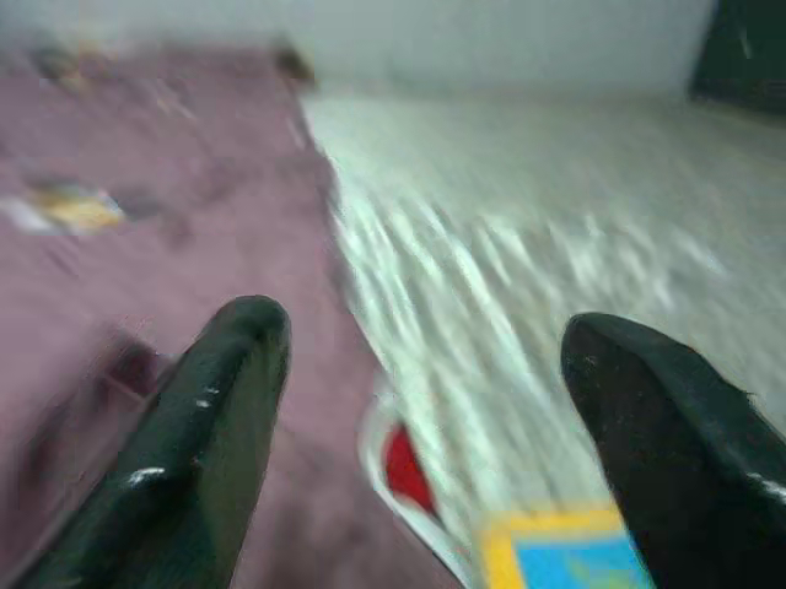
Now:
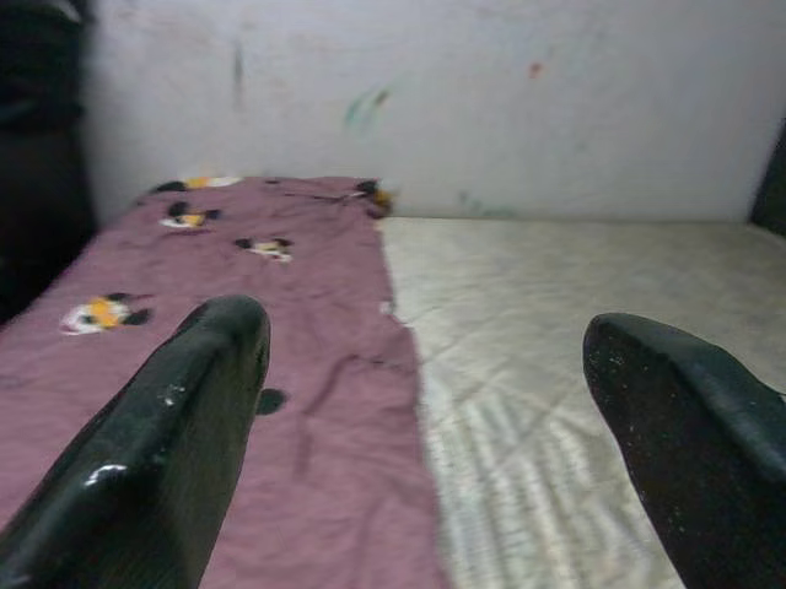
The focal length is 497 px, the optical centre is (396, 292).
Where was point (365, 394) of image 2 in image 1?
[267, 197]
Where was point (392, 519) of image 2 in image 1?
[285, 271]
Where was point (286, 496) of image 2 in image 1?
[153, 270]
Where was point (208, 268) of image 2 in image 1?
[88, 116]
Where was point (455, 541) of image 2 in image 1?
[371, 310]
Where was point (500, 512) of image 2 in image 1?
[428, 286]
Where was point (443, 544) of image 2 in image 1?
[357, 313]
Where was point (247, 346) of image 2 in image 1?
on the gripper
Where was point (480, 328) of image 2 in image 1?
[410, 162]
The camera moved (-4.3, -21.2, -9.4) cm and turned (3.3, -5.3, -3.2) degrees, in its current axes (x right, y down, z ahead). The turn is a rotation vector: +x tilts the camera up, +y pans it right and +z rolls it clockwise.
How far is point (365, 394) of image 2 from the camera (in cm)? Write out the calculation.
Same point in image 1: (267, 197)
Lens distortion: small
Corrected for the turn = (267, 197) rotated by (-3.3, 5.3, 3.2) degrees = (321, 222)
Shift in y = 222 - 394 = -172 px
Pixels from centre = 222 - 292 = -70 px
Depth = (focal length · move down - pixels from centre · move ahead) / shift = (497 · (-21.2) - (-70) · (-9.4)) / (-172) = (-10536.4 - 658) / (-172) = -11194.4 / (-172) = 65.1 cm
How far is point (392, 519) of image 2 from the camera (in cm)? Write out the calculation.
Same point in image 1: (285, 271)
Lens distortion: small
Corrected for the turn = (285, 271) rotated by (-3.3, 5.3, 3.2) degrees = (333, 295)
Shift in y = 295 - 519 = -224 px
Pixels from centre = 295 - 292 = 3 px
Depth = (focal length · move down - pixels from centre · move ahead) / shift = (497 · (-21.2) - 3 · (-9.4)) / (-224) = (-10536.4 - (-28.2)) / (-224) = -10508.2 / (-224) = 46.9 cm
